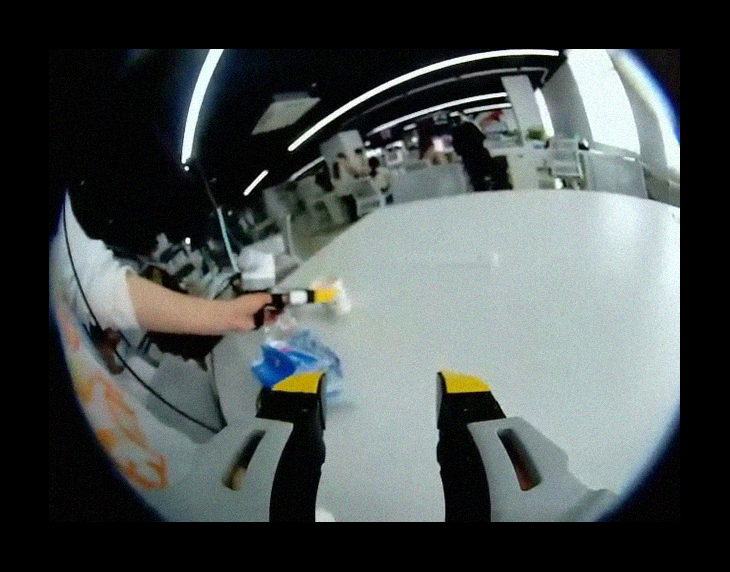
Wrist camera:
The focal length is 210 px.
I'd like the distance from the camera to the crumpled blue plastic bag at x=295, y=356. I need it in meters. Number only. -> 0.31
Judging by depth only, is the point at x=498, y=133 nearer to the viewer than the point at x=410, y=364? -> No
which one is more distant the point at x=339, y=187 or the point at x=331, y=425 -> point at x=339, y=187
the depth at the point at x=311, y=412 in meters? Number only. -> 0.06
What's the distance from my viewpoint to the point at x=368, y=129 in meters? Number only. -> 3.37
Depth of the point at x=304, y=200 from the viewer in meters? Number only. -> 4.27
